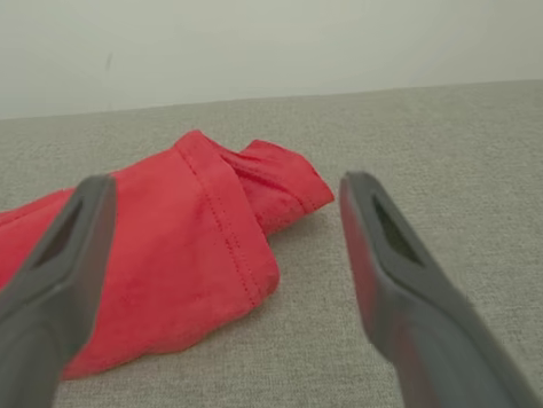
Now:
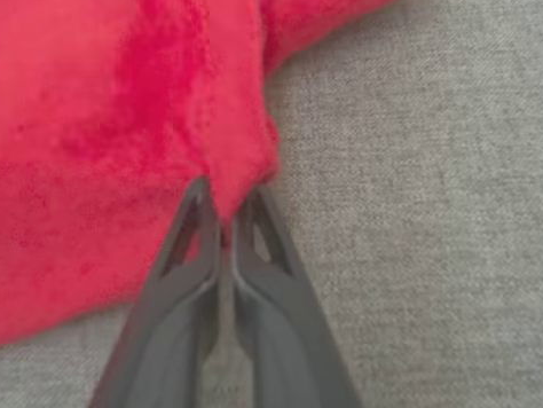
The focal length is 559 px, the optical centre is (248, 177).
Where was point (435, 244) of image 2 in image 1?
[320, 327]
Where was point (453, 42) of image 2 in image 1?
[334, 243]
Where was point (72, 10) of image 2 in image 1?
[159, 220]
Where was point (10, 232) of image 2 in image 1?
[127, 315]
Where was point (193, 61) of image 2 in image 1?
[213, 243]
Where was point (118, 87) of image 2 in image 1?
[180, 253]
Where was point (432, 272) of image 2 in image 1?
[318, 338]
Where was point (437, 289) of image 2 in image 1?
[320, 344]
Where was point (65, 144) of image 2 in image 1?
[156, 276]
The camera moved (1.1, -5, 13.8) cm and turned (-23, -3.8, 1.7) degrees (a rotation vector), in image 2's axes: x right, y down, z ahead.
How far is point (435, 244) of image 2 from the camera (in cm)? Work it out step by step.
In image 1: (320, 327)
Lens distortion: small
With the camera's turn undone = (320, 327) rotated by (23, 3.8, -1.7) degrees = (357, 96)
Disparity in y = 96 − 244 = -148 px
Pixels from centre = 96 − 177 = -81 px
Depth = (focal length × move down − pixels from centre × move ahead) ÷ disparity = (559 × (-5) − (-81) × 13.8) ÷ (-148) = (-2795 − (-1117.8)) ÷ (-148) = -1677.2 ÷ (-148) = 11.3 cm
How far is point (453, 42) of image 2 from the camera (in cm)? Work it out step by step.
In image 1: (334, 243)
Lens distortion: small
With the camera's turn undone = (334, 243) rotated by (23, 3.8, -1.7) degrees = (375, 10)
Disparity in x = 375 − 453 = -78 px
Pixels from centre = 375 − 248 = 127 px
Depth = (focal length × move right − pixels from centre × move ahead) ÷ disparity = (559 × 1.1 − 127 × 13.8) ÷ (-78) = (614.9 − 1752.6) ÷ (-78) = -1137.7 ÷ (-78) = 14.6 cm
